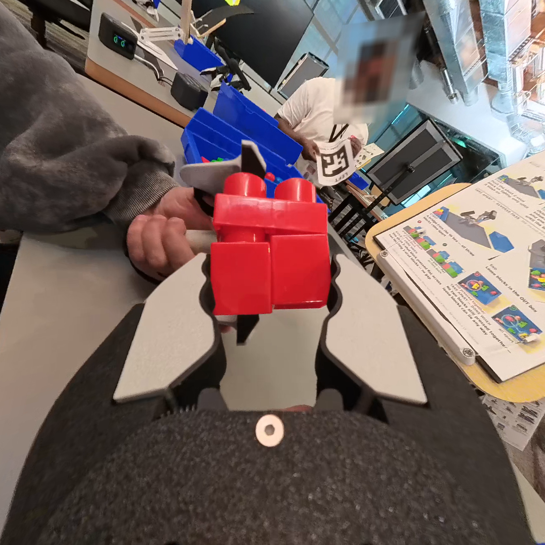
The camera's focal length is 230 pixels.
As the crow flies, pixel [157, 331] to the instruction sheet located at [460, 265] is 47 cm.
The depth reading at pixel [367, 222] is 279 cm.
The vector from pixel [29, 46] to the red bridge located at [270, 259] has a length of 28 cm.
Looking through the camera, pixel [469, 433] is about 5 cm away.
